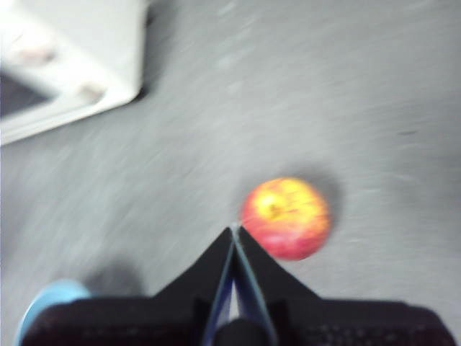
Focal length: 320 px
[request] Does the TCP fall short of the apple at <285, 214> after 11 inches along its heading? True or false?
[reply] false
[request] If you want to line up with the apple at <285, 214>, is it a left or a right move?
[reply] right
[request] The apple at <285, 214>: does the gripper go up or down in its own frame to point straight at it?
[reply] down
